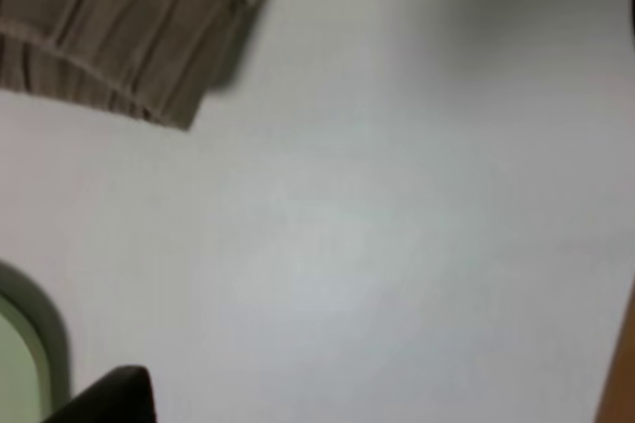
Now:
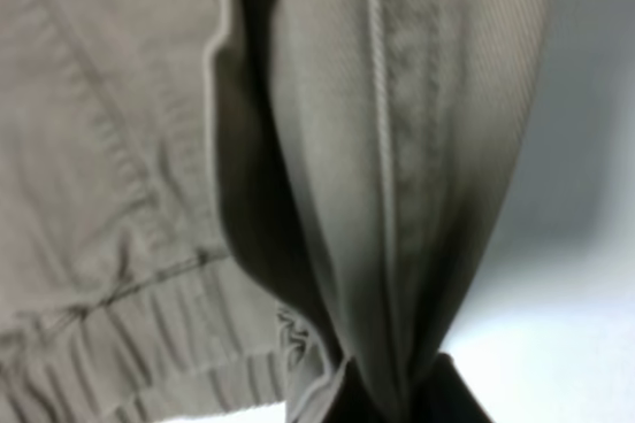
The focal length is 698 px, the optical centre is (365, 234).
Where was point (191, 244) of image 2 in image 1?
out of view
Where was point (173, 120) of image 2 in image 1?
out of view
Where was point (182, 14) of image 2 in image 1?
out of view
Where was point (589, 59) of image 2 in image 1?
out of view
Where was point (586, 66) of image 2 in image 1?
out of view
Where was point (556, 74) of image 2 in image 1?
out of view
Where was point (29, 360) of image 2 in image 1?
out of view
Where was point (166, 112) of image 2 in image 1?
out of view
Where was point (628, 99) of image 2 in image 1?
out of view
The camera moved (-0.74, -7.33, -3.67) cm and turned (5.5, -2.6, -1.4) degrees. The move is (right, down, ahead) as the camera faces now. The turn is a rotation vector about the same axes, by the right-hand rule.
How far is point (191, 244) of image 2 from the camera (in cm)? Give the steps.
Match in image 1: out of view, so can't triangulate
Depth by eye ≈ 27.3 cm
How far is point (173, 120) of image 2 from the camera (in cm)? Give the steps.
Match in image 1: out of view, so can't triangulate
Depth by eye ≈ 25.6 cm
